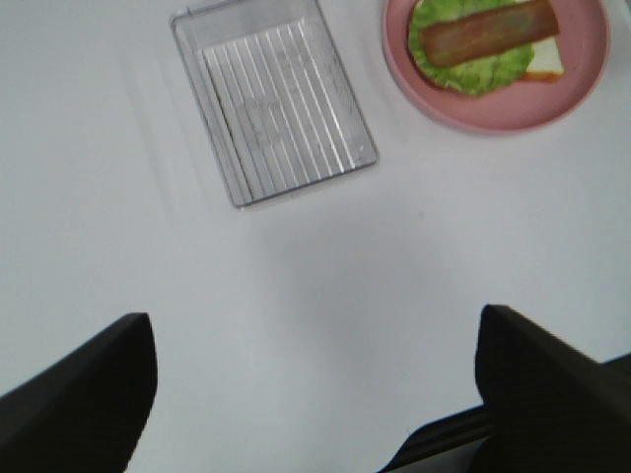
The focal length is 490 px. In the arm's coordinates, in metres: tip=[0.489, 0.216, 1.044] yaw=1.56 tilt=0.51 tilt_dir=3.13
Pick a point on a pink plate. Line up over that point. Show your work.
Pink plate: pixel (525, 105)
Where the gripper would land: (304, 303)
Error right in the picture ≈ 0.205 m
Error up in the picture ≈ 0.187 m
Picture right, in the arm's axes = (cos(yaw), sin(yaw)) = (cos(1.56), sin(1.56)) = (0.011, 1.000)
Picture up, in the arm's axes = (-sin(yaw), cos(yaw)) = (-1.000, 0.011)
Move = error right × picture right + error up × picture up = 0.205 × (0.011, 1.000) + 0.187 × (-1.000, 0.011) = (-0.185, 0.207) m
Target = tip + move = (0.489, 0.216) + (-0.185, 0.207) = (0.304, 0.423) m
Length of the move = √((-0.185)² + 0.207²) = 0.278 m
Lined up before moving (within 0.02 m)? 0.278 ≥ 0.02, so no
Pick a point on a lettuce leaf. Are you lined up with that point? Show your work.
Lettuce leaf: pixel (480, 76)
Where the gripper would land: (304, 303)
Error right in the picture ≈ 0.157 m
Error up in the picture ≈ 0.208 m
Picture right, in the arm's axes = (cos(yaw), sin(yaw)) = (cos(1.56), sin(1.56)) = (0.011, 1.000)
Picture up, in the arm's axes = (-sin(yaw), cos(yaw)) = (-1.000, 0.011)
Move = error right × picture right + error up × picture up = 0.157 × (0.011, 1.000) + 0.208 × (-1.000, 0.011) = (-0.206, 0.159) m
Target = tip + move = (0.489, 0.216) + (-0.206, 0.159) = (0.283, 0.375) m
Length of the move = √((-0.206)² + 0.159²) = 0.260 m
Lined up (within 0.02 m)? 0.260 ≥ 0.02, so no
